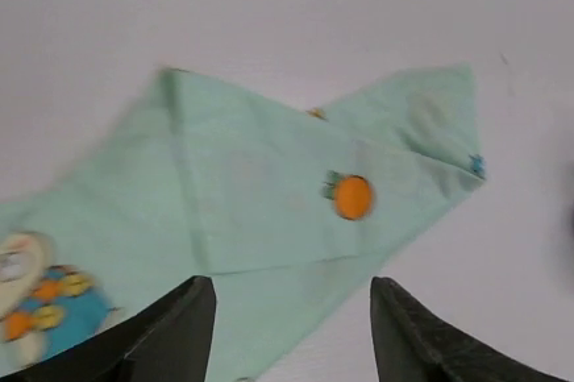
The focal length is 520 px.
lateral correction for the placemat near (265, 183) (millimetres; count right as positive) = -26
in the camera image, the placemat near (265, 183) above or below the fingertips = above
